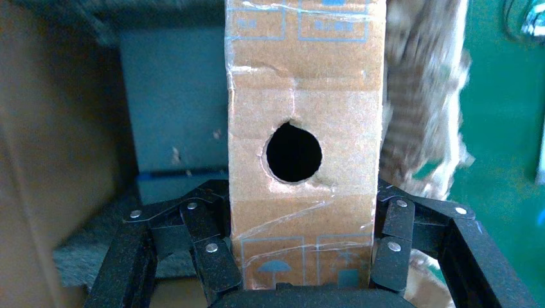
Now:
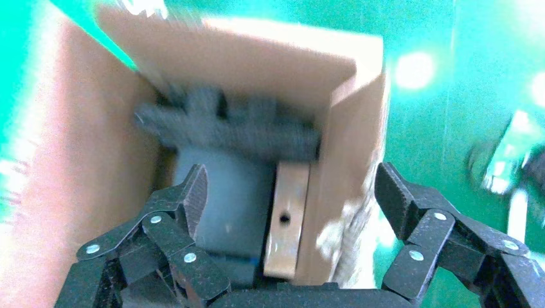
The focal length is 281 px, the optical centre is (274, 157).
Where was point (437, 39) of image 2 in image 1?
out of view
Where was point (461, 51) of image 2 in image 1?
out of view
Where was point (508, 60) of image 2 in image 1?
out of view
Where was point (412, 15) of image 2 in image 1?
out of view
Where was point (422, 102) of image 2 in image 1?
out of view
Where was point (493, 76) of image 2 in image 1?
out of view
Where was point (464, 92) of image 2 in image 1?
out of view
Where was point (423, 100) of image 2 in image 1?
out of view
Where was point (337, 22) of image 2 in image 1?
out of view
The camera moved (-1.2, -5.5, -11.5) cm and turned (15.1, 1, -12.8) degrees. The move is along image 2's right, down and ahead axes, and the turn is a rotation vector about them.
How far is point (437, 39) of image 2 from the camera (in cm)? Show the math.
Same point in image 1: out of view, so can't triangulate
Depth by eye ≈ 43.2 cm
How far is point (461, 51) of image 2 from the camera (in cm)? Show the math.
Same point in image 1: out of view, so can't triangulate
Depth by eye ≈ 43.5 cm
